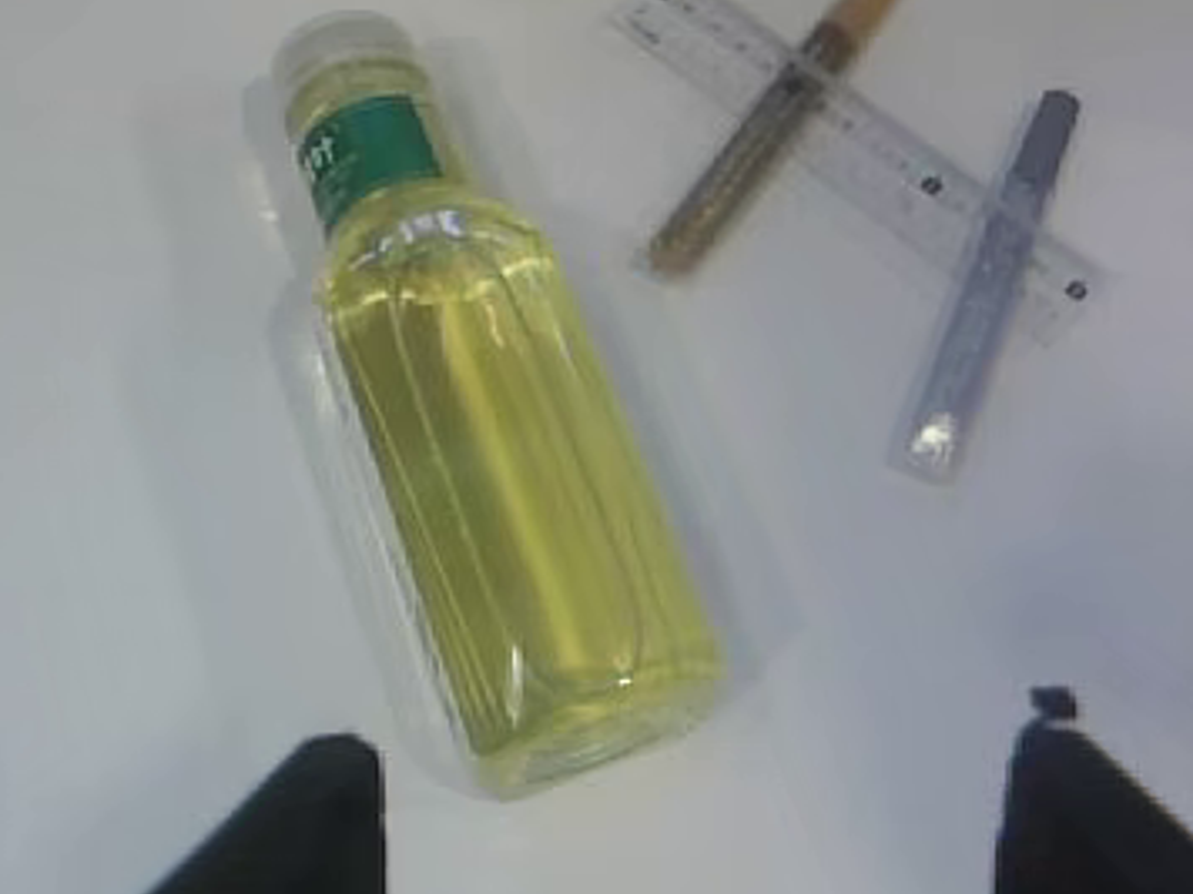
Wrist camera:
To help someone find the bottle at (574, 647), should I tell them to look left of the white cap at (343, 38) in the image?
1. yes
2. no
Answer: 2. no
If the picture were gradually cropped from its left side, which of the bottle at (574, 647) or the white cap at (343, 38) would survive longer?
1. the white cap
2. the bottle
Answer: 2. the bottle
